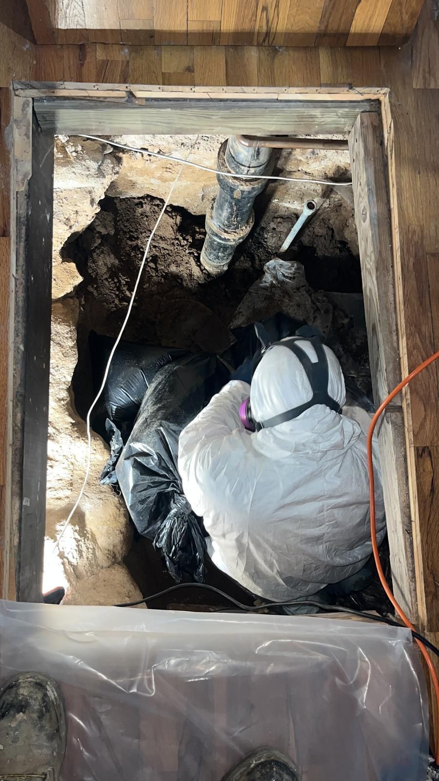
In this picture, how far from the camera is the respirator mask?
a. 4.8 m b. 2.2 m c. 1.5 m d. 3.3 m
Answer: c
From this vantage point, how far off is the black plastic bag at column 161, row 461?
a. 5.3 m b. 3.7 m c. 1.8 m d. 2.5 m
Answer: c
